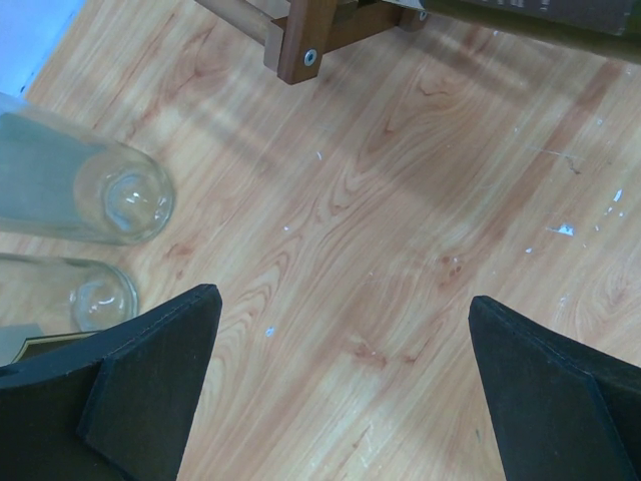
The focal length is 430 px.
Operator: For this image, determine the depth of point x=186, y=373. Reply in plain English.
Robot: 0.12 m, roughly.
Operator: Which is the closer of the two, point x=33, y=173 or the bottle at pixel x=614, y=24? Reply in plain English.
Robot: The bottle at pixel x=614, y=24 is closest.
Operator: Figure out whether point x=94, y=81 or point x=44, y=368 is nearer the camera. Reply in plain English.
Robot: Going with point x=44, y=368.
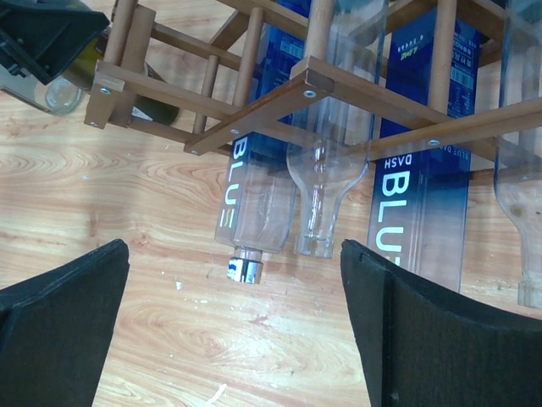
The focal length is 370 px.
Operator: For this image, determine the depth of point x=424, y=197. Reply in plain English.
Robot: 0.30 m, roughly.
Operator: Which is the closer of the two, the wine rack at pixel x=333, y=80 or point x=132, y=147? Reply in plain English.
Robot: The wine rack at pixel x=333, y=80 is closest.
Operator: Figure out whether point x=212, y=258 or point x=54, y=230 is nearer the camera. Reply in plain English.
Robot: Going with point x=212, y=258.
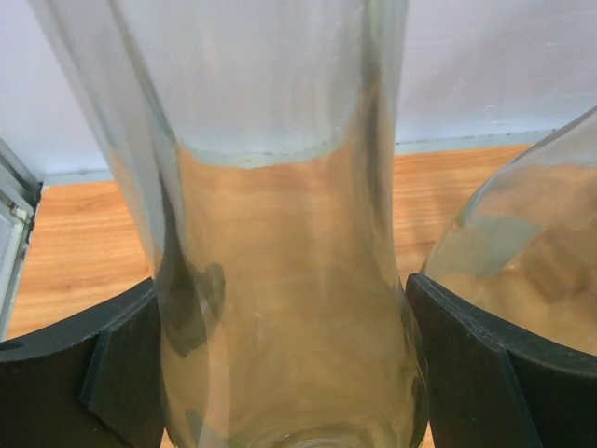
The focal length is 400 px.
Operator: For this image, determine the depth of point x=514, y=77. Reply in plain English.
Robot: 0.34 m, roughly.
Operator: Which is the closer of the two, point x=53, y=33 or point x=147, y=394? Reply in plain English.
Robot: Point x=147, y=394 is closest.
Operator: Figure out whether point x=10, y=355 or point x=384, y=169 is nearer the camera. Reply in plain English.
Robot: Going with point x=10, y=355.
